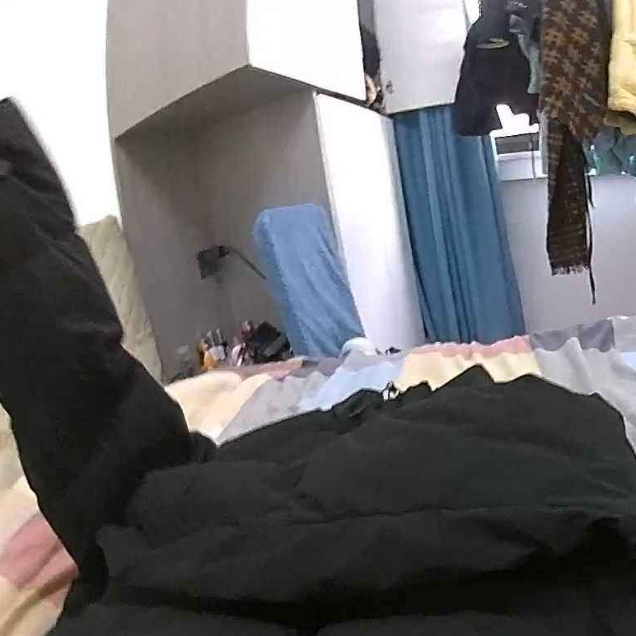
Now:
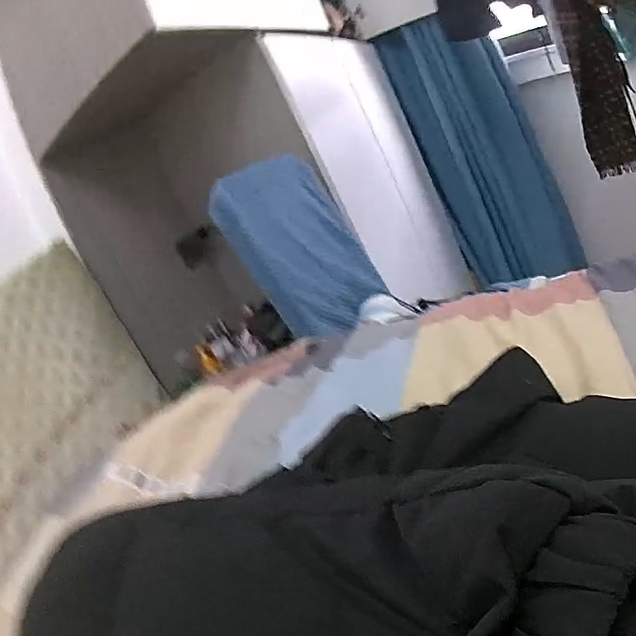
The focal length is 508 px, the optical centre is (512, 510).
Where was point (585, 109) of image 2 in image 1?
[551, 216]
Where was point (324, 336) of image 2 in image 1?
[315, 357]
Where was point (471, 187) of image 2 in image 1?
[443, 264]
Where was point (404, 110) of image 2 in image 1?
[402, 184]
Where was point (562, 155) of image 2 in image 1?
[524, 249]
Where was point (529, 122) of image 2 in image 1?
[503, 215]
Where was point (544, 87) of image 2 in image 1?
[522, 187]
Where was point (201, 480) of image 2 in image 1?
[222, 429]
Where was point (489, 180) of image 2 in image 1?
[459, 261]
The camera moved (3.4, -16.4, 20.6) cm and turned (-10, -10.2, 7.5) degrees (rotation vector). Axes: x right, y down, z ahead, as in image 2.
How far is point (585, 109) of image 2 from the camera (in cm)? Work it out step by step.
Same point in image 1: (551, 216)
Lens distortion: too large to triangulate
Estimated depth: about 83.2 cm
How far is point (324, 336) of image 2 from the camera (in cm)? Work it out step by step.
Same point in image 1: (315, 357)
Lens distortion: too large to triangulate
Estimated depth: about 85.6 cm
